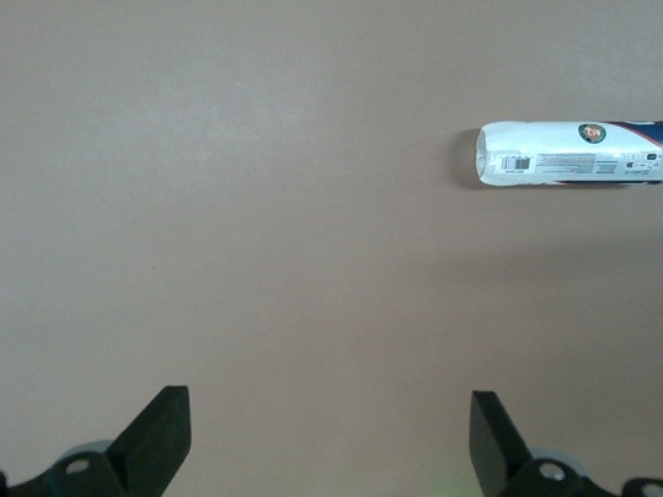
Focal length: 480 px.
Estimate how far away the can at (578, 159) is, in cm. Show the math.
Actual span ≈ 6.8 cm
Edge pixels: (578, 122), (578, 182)
Span in pixels = 182 − 122 = 60 px
Depth = focal length × actual span / span in pixels = 480 × 6.8 / 60 = 54.4 cm
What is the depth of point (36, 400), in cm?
69.3
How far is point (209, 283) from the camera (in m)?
0.650
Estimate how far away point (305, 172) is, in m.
0.618
